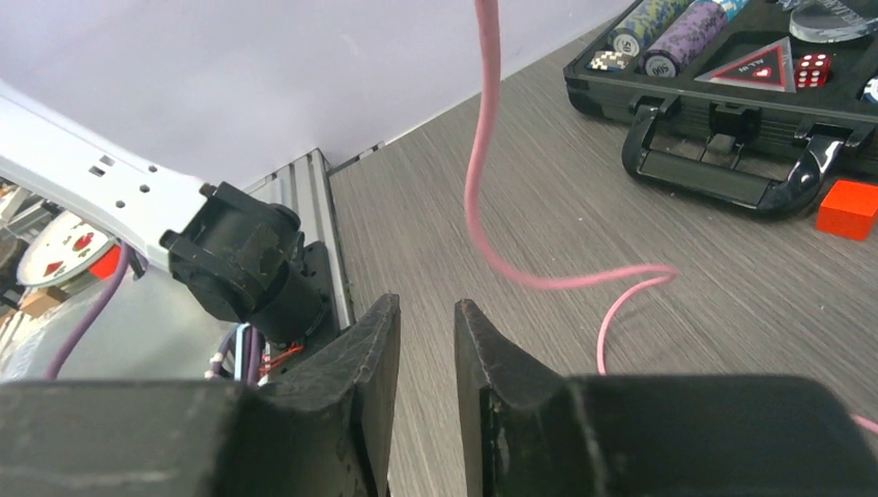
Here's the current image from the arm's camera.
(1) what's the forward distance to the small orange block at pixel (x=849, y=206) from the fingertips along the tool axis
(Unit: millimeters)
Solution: I'd say 113 millimeters.
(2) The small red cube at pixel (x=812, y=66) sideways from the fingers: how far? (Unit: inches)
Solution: Maybe 10.6 inches right.
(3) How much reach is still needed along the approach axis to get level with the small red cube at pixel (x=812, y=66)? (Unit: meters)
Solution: Approx. 0.217 meters.
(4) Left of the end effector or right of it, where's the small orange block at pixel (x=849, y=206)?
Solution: Going by the photo, right.
